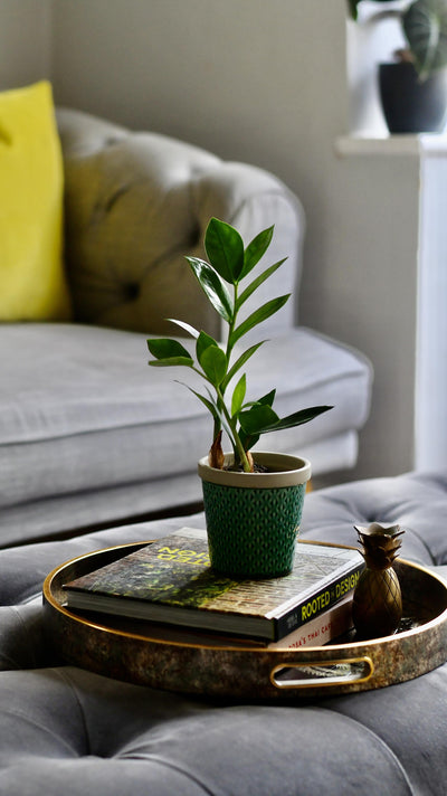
The real width of the brass pineapple figurine is roughly 4cm.
The longest side of the zz plant seen at column 224, row 354 is approximately 25cm.
The width of the green ceramic plant pot seen at column 254, row 514 is 13cm.
Taking its longest dimension, the brass pineapple figurine measures about 11cm.
